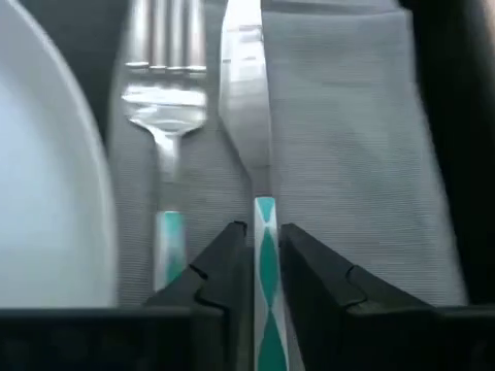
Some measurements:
Query: Hit the grey napkin at column 352, row 134 sideways toward the farthest side edge of the frame. Which way is that, right or left?
A. right
B. left
Result: B
Query: Would rotating the camera to the left push the grey napkin at column 352, row 134 further from the centre of view?
A. no
B. yes
Result: B
Query: If the fork at column 162, row 113 is nudged a bit to the right in the camera view, does the horizontal gap between it and the blade at column 241, row 72 shrink?
A. no
B. yes
Result: B
Query: Suppose I flip the picture like a mirror. Where does the fork at column 162, row 113 land relative to the blade at column 241, row 72: right or left?
A. left
B. right
Result: B
